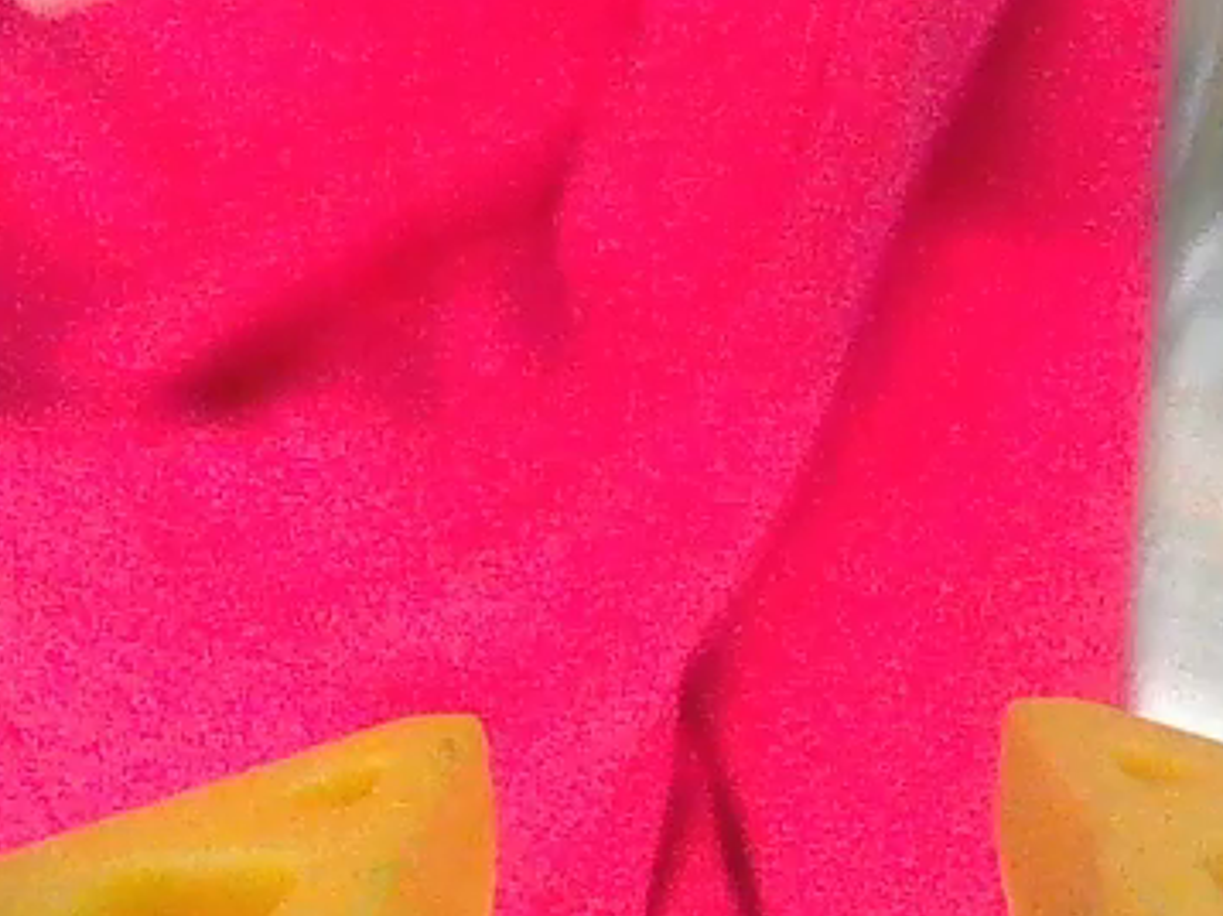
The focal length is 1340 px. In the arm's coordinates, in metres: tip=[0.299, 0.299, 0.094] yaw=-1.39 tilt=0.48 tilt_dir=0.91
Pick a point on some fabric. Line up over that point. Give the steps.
Fabric: at (548, 285)
Going straight down, the gripper lands at: (934, 512)
Gap right in the image ≈ -0.048 m
Gap up in the image ≈ 0.026 m
Image right, in the arm's axes = (cos(yaw), sin(yaw)) = (cos(-1.39), sin(-1.39)) = (0.180, -0.984)
Image up, in the arm's axes = (-sin(yaw), cos(yaw)) = (0.984, 0.180)
Move = gap right × image right + gap up × image up = -0.048 × (0.180, -0.984) + 0.026 × (0.984, 0.180) = (0.017, 0.052) m
Goal = tip + move = (0.299, 0.299) + (0.017, 0.052) = (0.316, 0.351) m
Length of the move = √(0.017² + 0.052²) = 0.055 m
Already lined up (within 0.02 m)? 0.055 ≥ 0.02, so no
